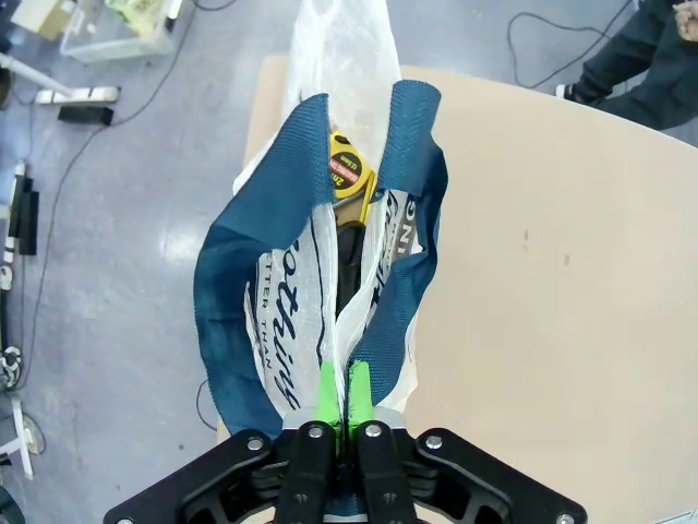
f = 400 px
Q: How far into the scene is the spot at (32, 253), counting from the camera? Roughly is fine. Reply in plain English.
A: Estimated at 1.3 m.
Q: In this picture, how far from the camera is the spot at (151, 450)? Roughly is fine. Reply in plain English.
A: 1.4 m or so.
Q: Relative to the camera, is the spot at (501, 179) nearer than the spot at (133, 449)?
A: Yes.
